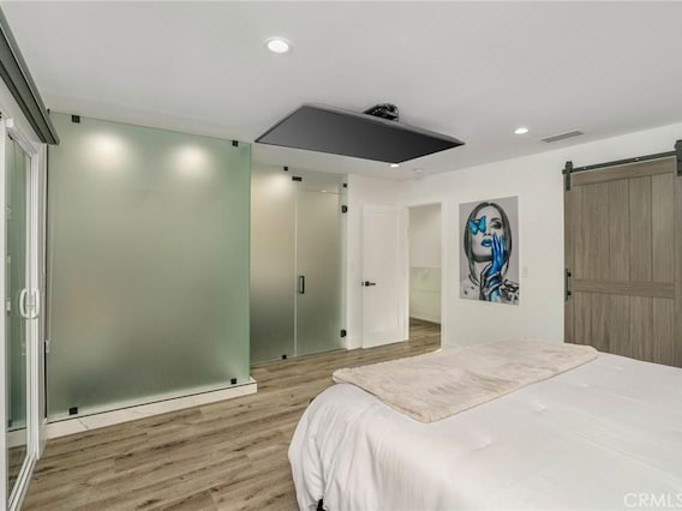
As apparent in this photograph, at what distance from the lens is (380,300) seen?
5394 millimetres

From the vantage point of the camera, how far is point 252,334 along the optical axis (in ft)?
14.5

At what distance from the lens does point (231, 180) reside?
11.6ft

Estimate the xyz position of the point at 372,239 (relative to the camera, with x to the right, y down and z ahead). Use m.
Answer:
(0.48, -0.24, 5.30)

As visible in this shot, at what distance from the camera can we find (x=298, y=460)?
5.96 feet

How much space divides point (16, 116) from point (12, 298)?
1.02m

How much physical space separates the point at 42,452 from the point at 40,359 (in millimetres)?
664

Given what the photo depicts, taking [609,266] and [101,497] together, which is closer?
[101,497]

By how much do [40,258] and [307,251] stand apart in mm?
2863

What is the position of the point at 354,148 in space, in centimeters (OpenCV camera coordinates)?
(13, -97, 317)

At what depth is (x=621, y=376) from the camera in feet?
6.72

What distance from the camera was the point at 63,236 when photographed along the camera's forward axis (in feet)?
9.39

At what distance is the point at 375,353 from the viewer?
493 cm

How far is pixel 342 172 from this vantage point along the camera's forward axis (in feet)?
16.3

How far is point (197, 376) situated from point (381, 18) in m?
3.25

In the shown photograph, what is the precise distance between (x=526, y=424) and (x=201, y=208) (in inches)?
122

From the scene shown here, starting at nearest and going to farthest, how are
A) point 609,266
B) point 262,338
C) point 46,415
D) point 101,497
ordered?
1. point 101,497
2. point 46,415
3. point 609,266
4. point 262,338

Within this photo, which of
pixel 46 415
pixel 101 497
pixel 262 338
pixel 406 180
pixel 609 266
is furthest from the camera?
pixel 406 180

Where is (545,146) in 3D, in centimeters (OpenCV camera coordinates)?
(214, -113, 366)

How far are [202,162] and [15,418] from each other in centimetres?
233

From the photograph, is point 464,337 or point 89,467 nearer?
point 89,467

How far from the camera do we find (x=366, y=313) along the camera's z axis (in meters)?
5.26

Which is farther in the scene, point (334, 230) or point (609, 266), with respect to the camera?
point (334, 230)
